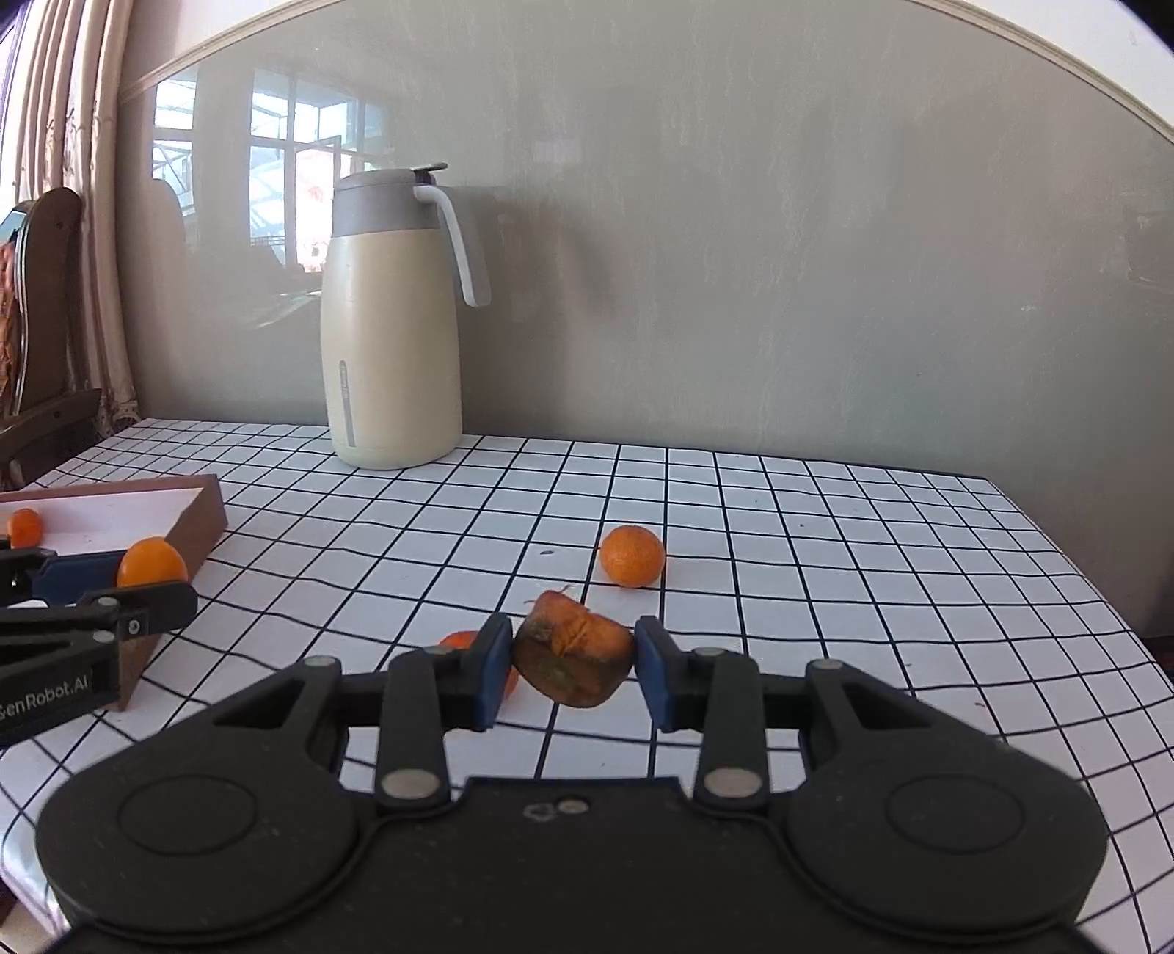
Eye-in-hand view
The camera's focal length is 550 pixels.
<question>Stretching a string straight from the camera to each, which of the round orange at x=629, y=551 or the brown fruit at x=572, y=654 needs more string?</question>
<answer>the round orange</answer>
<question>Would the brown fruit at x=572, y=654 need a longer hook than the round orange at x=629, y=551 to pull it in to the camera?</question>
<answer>no</answer>
